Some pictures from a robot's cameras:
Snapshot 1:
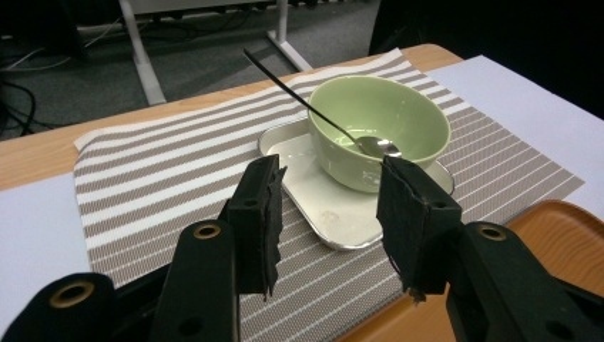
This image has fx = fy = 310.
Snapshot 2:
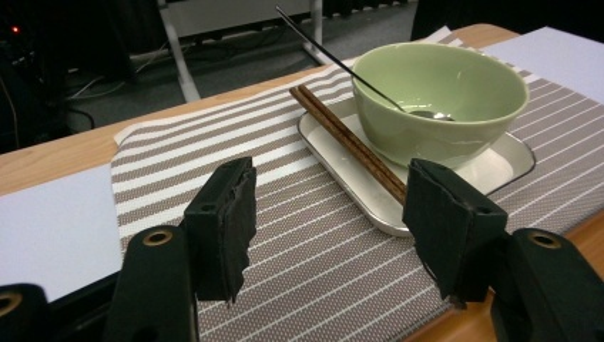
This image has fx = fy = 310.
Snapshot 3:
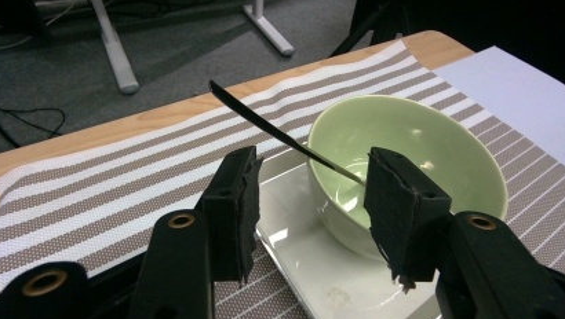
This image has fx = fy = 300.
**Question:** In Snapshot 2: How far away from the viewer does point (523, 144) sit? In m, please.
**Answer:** approximately 0.243 m

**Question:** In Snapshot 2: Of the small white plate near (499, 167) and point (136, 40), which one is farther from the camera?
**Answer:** point (136, 40)

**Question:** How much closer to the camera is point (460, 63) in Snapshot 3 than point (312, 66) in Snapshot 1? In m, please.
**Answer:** 1.240 m

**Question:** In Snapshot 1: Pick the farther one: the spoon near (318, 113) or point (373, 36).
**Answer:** point (373, 36)

